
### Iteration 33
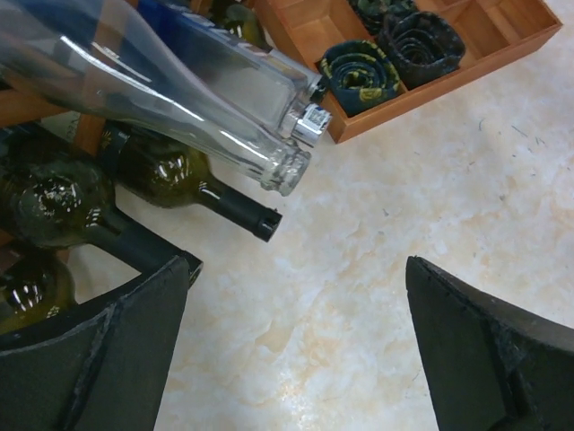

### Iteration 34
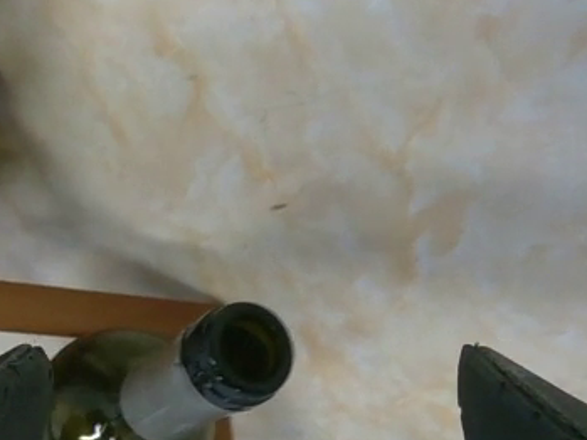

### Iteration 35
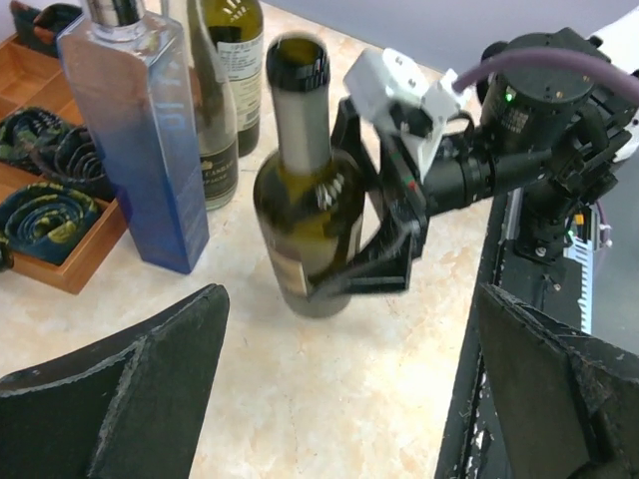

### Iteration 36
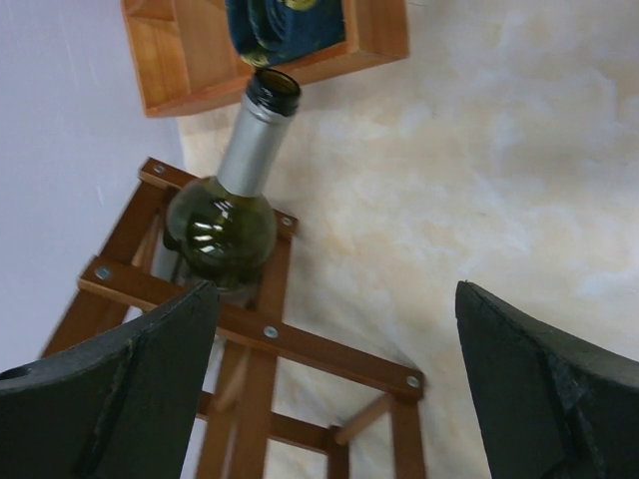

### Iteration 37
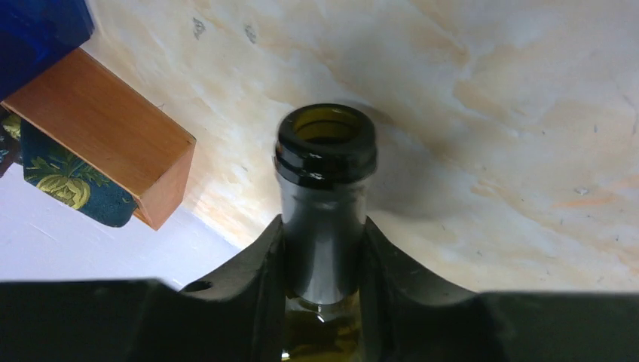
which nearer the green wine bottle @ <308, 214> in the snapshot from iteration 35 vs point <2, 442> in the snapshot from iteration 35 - point <2, 442> in the snapshot from iteration 35
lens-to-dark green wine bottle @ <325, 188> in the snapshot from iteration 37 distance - 9 cm
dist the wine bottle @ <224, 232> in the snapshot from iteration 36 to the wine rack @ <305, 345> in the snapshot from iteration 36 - 9 cm
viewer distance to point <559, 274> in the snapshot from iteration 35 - 56 cm
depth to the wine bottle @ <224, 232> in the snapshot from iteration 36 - 27 cm
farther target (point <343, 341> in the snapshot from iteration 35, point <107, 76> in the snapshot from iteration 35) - point <343, 341> in the snapshot from iteration 35
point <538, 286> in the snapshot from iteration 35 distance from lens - 55 cm
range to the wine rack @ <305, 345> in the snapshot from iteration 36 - 28 cm
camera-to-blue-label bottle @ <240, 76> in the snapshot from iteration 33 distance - 29 cm
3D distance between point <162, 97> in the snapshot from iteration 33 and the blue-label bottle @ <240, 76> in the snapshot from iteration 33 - 10 cm
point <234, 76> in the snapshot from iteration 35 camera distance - 48 cm
